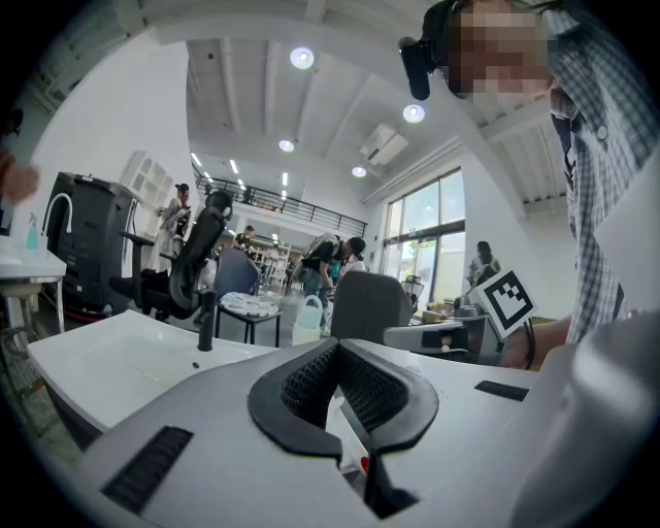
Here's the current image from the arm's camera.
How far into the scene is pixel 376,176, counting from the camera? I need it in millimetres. 5468 millimetres.
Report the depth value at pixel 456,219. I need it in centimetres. Roughly 325.6 centimetres.
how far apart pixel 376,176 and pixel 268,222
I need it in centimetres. About 443.2 centimetres.
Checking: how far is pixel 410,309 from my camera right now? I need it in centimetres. Around 73.7 centimetres.
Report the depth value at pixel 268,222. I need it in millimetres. Pixel 268,222 sits about 5385 millimetres away.
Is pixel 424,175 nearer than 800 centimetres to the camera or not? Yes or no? yes
